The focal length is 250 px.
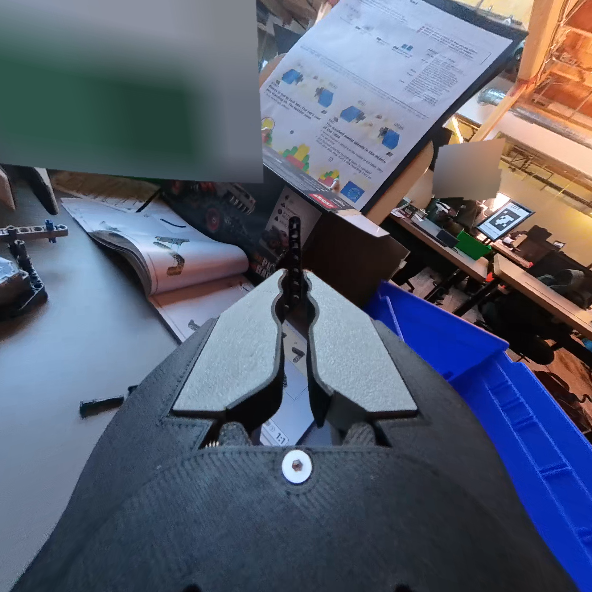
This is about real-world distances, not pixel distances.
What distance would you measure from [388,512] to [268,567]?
0.071 ft

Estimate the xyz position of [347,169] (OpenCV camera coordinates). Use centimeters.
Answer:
(8.2, -20.0, 39.4)

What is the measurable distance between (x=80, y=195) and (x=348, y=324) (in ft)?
1.293

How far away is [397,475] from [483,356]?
388 millimetres

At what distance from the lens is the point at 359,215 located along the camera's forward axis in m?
0.303

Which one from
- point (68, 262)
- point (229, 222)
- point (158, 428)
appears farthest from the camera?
point (229, 222)

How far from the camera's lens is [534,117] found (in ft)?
14.934

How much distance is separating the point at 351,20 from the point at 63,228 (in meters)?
0.557

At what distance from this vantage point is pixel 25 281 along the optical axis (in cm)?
18.6

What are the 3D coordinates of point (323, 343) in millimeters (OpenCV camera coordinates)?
(9, 16, 85)

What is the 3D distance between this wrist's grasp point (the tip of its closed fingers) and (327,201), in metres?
0.170

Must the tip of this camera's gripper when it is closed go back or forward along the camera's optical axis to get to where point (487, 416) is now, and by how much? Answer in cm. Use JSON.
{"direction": "forward", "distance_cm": 16.0}

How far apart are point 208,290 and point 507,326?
2203 millimetres

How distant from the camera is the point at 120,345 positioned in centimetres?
20.7

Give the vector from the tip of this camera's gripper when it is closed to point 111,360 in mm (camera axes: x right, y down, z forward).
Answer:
(-145, 65, 43)

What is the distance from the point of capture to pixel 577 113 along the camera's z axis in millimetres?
4331

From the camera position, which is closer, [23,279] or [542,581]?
[542,581]

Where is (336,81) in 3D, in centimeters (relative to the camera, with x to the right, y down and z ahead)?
(6.7, -35.3, 41.0)

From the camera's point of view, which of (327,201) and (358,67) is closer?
(327,201)

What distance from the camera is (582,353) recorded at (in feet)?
4.257

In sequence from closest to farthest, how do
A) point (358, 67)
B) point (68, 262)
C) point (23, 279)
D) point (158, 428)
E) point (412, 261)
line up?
point (158, 428) → point (23, 279) → point (68, 262) → point (358, 67) → point (412, 261)

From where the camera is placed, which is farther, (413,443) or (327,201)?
(327,201)

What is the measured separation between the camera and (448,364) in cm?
35.8

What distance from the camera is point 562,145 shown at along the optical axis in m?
4.603

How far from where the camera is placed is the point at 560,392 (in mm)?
1724

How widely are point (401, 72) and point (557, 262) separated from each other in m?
2.294

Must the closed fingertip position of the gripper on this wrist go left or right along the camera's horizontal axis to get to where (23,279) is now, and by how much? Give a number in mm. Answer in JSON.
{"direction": "left", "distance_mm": 201}
